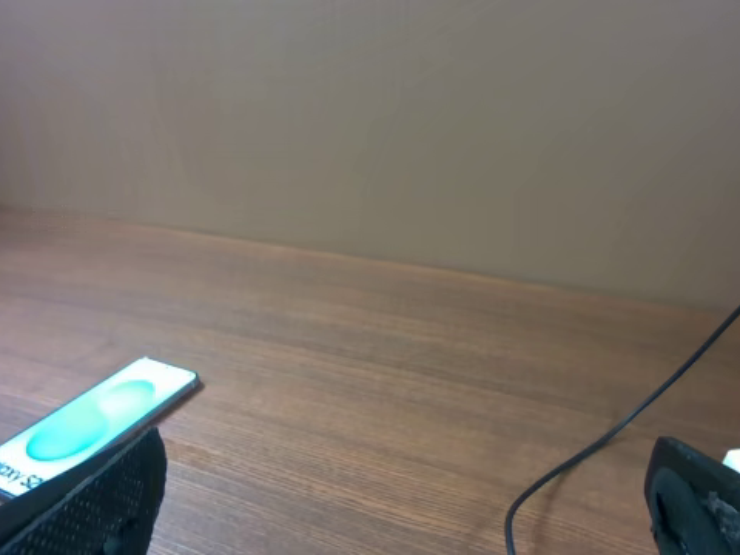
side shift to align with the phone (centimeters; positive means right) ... -22.2
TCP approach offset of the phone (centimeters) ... 21.8
